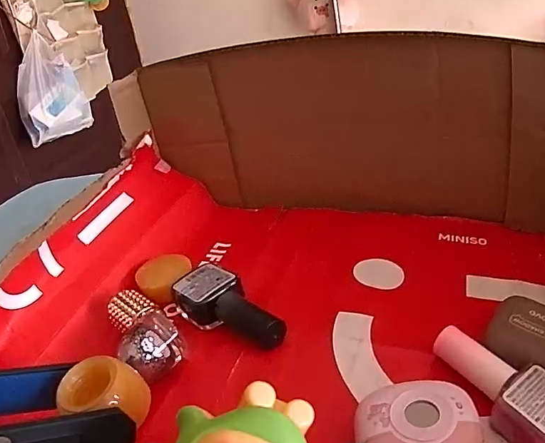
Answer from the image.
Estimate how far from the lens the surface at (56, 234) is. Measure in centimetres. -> About 27.0cm.
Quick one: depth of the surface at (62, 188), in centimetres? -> About 55.8cm.
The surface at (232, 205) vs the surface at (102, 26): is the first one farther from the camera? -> No.
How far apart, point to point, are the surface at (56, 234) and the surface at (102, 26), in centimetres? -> About 122.6cm.
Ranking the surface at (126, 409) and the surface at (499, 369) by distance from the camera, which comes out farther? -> The surface at (499, 369).
